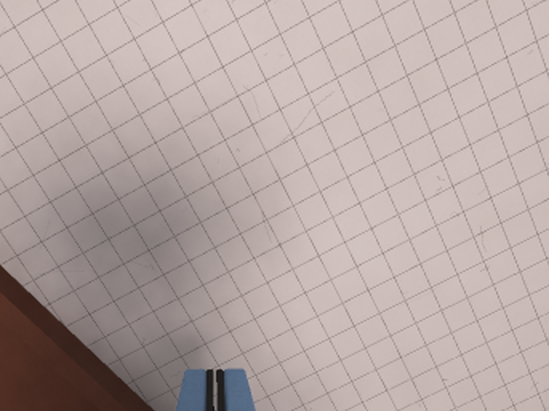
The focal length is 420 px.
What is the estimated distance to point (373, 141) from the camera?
126 millimetres

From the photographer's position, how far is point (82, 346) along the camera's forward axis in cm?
11.8

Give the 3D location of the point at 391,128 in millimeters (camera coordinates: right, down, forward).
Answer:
(31, -21, 126)

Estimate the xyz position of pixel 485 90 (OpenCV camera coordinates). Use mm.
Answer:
(56, -31, 129)

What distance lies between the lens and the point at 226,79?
0.12 m

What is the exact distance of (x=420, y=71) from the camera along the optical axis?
0.12m

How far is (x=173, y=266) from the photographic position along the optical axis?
12.1 cm

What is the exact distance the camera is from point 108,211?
11.5cm

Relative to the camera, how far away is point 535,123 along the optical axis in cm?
13.4

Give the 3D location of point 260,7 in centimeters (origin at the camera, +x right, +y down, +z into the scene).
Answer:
(-0.5, -5.2, 11.4)

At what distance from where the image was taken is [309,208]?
0.13 metres

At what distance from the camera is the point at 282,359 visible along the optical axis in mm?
132
